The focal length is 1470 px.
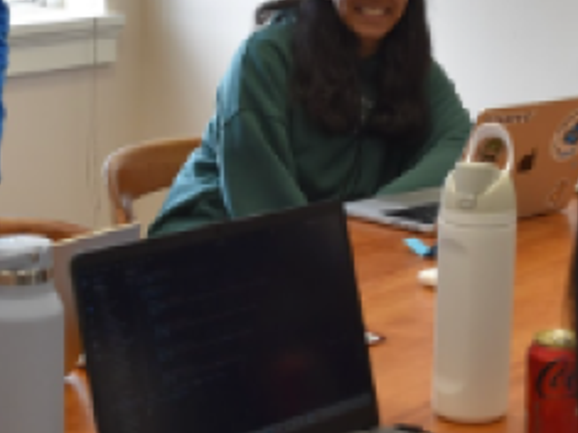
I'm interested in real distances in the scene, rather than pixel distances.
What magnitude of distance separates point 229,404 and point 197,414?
0.04 metres

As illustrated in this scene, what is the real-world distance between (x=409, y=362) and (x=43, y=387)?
0.70 m

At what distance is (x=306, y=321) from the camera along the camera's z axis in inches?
57.7

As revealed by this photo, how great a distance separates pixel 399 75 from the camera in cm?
282

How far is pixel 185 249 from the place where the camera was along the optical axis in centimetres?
135

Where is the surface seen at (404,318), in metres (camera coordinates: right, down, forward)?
(0.16, 0.14, 2.02)

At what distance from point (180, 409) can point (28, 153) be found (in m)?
3.10

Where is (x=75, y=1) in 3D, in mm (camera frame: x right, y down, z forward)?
(-665, -670, 4581)

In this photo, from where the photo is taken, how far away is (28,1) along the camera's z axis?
454cm

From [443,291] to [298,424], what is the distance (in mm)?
271

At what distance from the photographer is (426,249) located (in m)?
2.36

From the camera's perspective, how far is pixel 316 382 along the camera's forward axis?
1.48 meters

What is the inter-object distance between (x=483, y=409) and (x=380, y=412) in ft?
0.38

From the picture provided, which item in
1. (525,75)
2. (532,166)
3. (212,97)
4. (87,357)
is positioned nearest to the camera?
(87,357)

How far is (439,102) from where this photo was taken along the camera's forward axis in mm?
2895

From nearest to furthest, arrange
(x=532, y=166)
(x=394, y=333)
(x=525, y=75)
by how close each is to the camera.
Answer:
(x=394, y=333), (x=532, y=166), (x=525, y=75)

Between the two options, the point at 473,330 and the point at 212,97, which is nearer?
the point at 473,330

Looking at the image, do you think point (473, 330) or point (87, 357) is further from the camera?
point (473, 330)

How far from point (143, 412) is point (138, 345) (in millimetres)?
61

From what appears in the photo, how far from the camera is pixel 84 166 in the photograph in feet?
15.0

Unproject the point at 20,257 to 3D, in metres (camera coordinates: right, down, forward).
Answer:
(-0.21, 0.03, 1.19)

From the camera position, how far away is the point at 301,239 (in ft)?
4.80

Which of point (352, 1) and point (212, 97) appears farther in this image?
point (212, 97)
